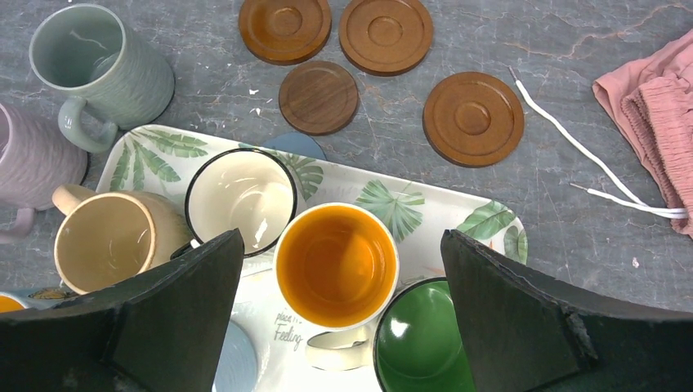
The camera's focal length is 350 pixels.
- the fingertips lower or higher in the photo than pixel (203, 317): higher
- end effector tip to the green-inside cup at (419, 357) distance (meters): 0.240
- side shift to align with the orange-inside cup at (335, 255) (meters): 0.008 to the left
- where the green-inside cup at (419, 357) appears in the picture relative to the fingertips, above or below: below
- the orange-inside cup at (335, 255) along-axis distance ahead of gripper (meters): 0.098
